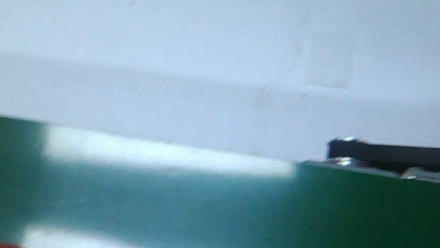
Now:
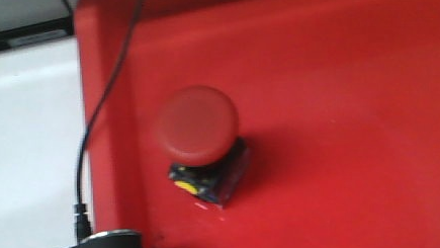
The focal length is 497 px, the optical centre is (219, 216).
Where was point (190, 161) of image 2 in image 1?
out of view
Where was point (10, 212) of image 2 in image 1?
[381, 101]
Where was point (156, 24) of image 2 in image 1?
out of view
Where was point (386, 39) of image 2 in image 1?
out of view
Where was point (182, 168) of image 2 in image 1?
out of view
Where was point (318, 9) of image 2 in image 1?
out of view
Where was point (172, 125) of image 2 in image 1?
out of view
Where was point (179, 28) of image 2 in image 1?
out of view
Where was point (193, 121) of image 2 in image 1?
out of view
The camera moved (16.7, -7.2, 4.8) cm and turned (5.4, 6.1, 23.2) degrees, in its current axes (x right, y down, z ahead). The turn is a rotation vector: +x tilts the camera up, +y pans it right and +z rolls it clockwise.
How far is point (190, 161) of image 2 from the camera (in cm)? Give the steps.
Same point in image 1: out of view, so can't triangulate
Depth: about 22.4 cm
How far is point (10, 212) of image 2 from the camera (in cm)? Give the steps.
Same point in image 1: (381, 101)
Lens distortion: small
With the camera's turn undone = (381, 101) rotated by (-5.4, -6.1, -23.2) degrees = (277, 109)
Parallax in x = 277 - 10 = 267 px
Pixels from centre = 277 - 219 = 58 px
Depth = (focal length * move right - pixels from centre * move ahead) / parallax = (497 * 16.7 - 58 * 4.8) / 267 = (8299.9 - 278.4) / 267 = 8021.5 / 267 = 30.0 cm
